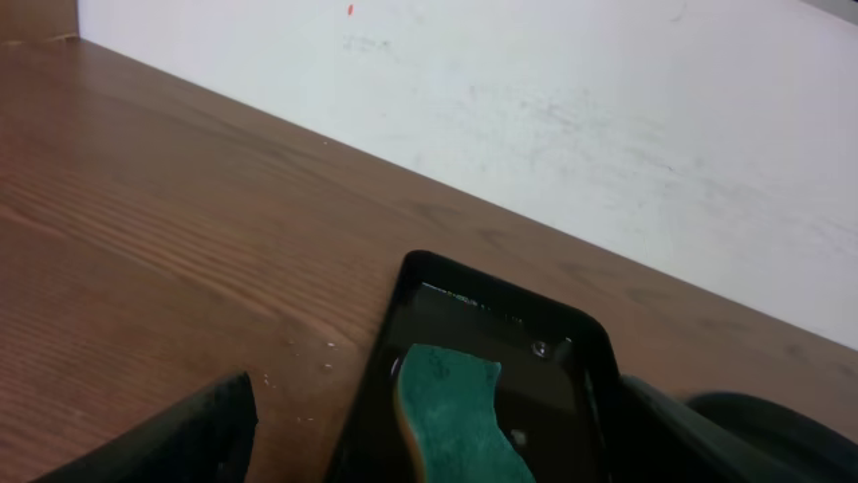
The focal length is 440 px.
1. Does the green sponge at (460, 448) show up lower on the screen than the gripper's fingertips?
Yes
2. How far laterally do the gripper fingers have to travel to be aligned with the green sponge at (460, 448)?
Right 1.7 centimetres
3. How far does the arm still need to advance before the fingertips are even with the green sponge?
10.0 centimetres
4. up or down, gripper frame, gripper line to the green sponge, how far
Down 14.3 centimetres
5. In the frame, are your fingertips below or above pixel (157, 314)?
Below
